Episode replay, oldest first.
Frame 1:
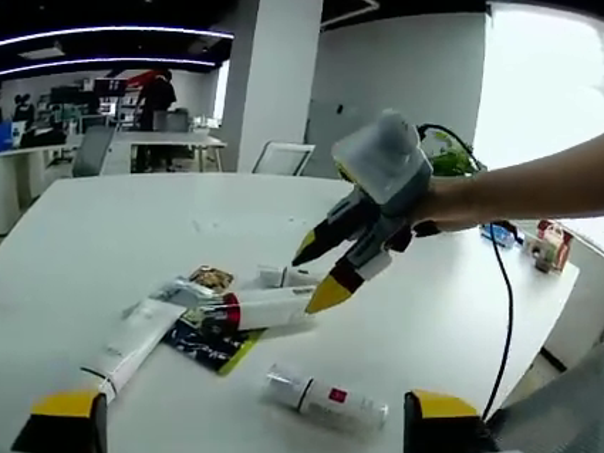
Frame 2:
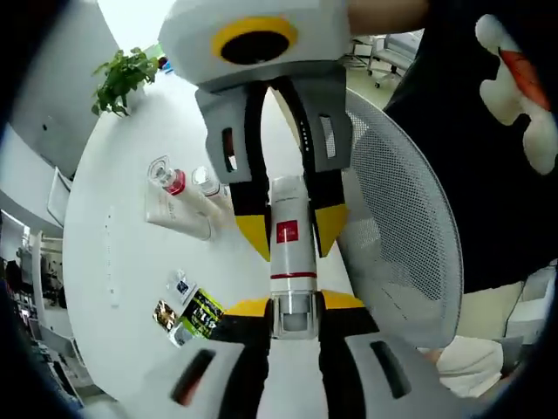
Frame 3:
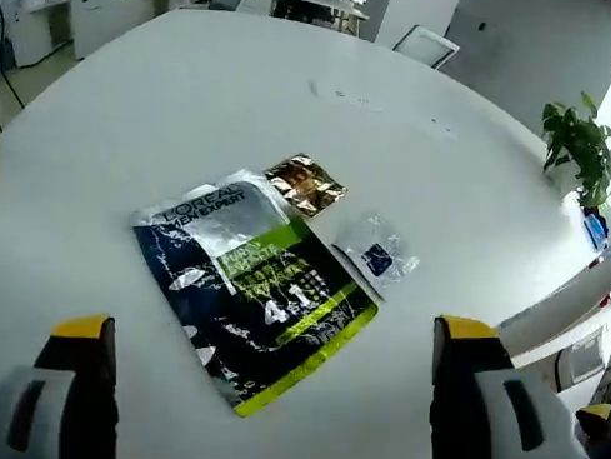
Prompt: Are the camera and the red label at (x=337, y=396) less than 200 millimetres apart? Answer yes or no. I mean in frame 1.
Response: No.

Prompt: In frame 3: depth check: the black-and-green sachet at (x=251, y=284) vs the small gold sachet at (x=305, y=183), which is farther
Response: The small gold sachet.

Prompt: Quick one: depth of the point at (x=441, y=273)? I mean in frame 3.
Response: Roughly 222 millimetres.

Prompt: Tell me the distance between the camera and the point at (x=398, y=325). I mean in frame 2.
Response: Roughly 199 millimetres.

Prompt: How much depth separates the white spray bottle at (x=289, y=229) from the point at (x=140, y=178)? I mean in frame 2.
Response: Roughly 288 millimetres.

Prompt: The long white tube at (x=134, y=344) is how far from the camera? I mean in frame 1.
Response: Roughly 251 millimetres.

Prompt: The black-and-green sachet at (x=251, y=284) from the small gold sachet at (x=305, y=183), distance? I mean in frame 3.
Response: Roughly 110 millimetres.

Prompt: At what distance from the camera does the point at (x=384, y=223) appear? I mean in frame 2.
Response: Roughly 267 millimetres.

